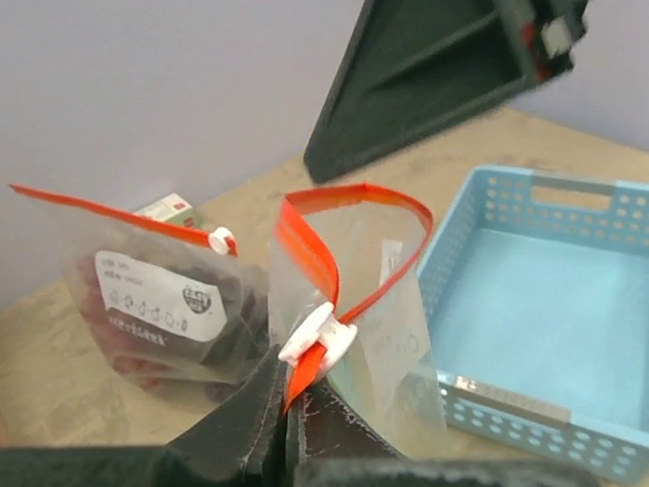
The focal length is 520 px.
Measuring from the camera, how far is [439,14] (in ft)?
0.544

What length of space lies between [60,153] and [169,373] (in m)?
0.347

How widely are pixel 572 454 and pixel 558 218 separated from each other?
274mm

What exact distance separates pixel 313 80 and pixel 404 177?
0.212m

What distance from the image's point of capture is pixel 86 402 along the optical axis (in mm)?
513

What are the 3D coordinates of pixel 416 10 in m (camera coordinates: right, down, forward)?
(0.029, -0.074, 0.168)

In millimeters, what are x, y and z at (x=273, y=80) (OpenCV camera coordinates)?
(-74, -234, 762)

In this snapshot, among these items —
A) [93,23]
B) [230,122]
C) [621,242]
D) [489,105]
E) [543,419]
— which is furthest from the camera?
[230,122]

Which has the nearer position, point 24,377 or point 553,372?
point 553,372

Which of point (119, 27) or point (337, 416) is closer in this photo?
point (337, 416)

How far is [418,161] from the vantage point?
768mm

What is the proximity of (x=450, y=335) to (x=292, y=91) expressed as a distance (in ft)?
1.497

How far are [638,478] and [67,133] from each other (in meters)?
0.668

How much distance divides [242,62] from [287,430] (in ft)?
2.310

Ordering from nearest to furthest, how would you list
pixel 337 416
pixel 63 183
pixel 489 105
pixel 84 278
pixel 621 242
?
pixel 337 416, pixel 489 105, pixel 84 278, pixel 621 242, pixel 63 183

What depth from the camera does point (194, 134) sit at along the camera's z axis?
2.374 feet

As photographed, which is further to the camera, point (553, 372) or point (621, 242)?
point (621, 242)

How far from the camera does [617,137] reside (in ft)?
2.518

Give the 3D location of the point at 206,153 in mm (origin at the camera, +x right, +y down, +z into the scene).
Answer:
(-167, -128, 745)

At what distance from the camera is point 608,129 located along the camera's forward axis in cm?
77.4

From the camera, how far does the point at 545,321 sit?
0.503 m

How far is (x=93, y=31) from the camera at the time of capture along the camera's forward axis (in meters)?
0.599

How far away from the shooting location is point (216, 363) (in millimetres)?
402
